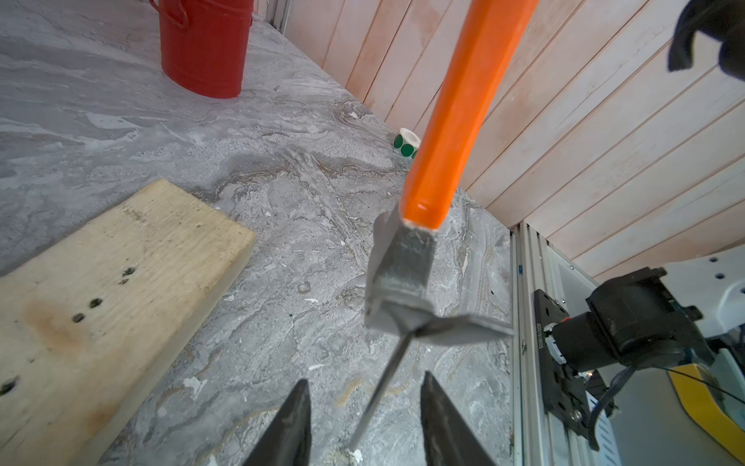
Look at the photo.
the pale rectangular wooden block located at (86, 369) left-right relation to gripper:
left
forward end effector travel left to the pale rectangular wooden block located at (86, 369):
0.02 meters
